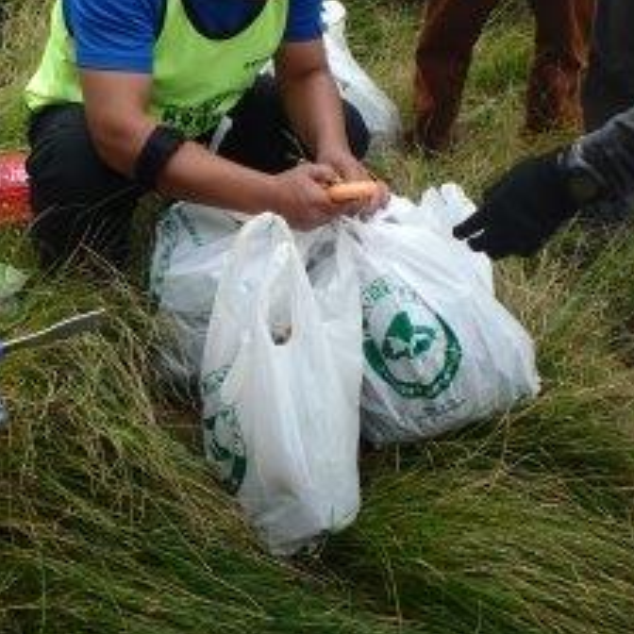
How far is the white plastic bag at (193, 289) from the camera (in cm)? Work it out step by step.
Edges: (224, 210), (171, 376)
Actual span ≈ 32.3 cm
Span in pixels = √((224 - 171)² + (376 - 210)²) = 174 px
Focal length ≈ 1170 px
Depth = focal length × actual span / span in pixels = 1170 × 32.3 / 174 = 217.2 cm
